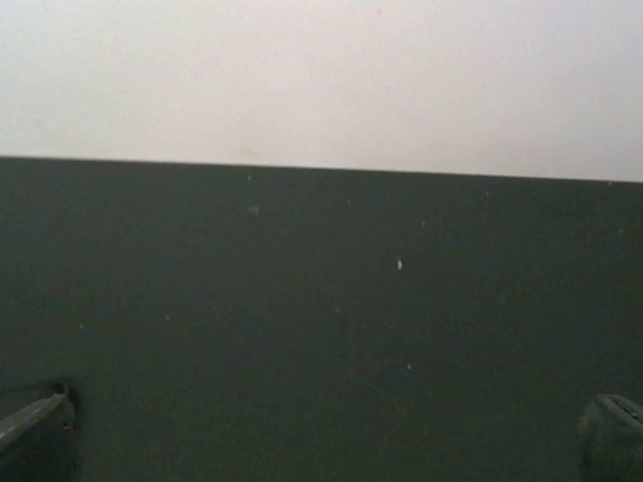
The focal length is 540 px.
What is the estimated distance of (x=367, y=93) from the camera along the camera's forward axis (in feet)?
1.811

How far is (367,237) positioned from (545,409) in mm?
232

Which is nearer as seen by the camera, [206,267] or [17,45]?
[206,267]

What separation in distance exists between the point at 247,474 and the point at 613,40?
472mm

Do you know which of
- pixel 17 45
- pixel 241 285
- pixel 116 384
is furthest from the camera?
pixel 17 45

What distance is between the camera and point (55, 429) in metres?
0.085

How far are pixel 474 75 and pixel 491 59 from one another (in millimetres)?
22

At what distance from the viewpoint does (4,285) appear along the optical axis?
559 mm

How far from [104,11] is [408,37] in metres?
0.312

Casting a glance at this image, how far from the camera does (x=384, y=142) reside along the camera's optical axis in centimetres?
59.3

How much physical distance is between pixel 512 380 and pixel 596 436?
36.0 centimetres

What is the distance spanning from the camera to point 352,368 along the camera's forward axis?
1.468 feet

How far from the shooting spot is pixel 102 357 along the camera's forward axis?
482mm

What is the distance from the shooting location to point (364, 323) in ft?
1.566

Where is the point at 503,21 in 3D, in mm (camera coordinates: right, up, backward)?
(161, 195, -471)

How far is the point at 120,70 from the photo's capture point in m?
0.592

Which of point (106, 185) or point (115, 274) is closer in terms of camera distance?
point (115, 274)

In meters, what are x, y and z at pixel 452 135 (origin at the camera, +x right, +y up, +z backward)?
(0.140, 0.112, -0.569)

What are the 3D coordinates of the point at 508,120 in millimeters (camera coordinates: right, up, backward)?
(190, 122, -542)

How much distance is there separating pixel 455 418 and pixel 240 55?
40.3 cm

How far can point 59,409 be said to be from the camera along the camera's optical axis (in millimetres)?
87

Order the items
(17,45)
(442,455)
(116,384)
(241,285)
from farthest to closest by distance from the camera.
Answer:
(17,45) > (241,285) > (116,384) > (442,455)

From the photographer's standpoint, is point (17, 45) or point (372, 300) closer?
point (372, 300)
